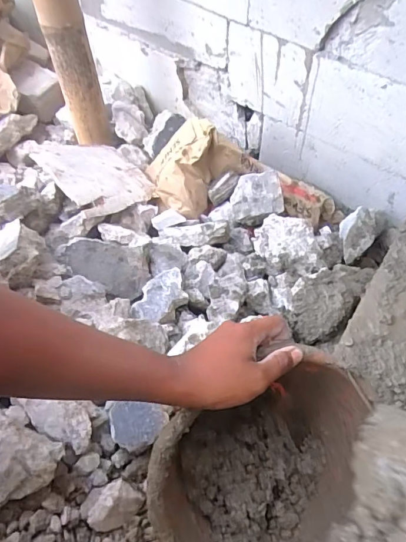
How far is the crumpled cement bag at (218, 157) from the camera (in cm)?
99.1
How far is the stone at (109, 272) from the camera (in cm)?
81.2
